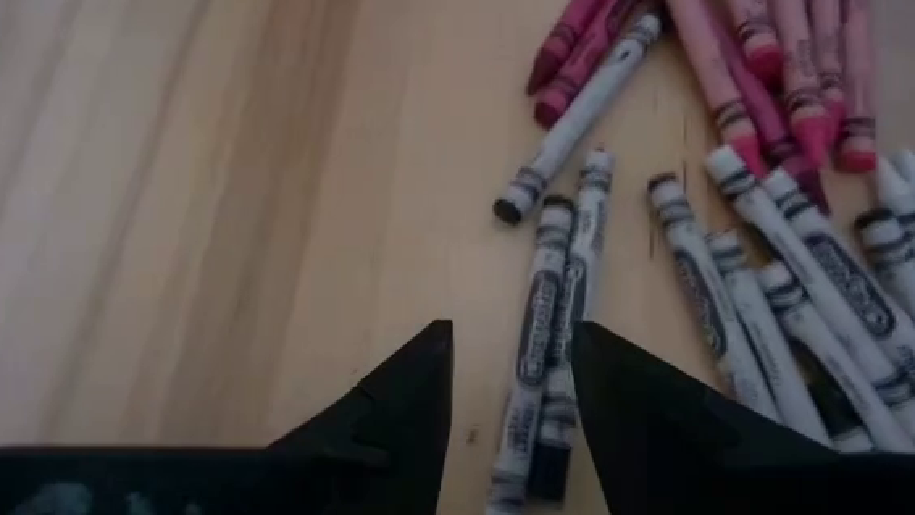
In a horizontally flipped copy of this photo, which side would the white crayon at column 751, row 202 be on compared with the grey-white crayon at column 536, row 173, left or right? left
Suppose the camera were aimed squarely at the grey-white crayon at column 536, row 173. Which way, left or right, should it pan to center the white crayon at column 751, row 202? right
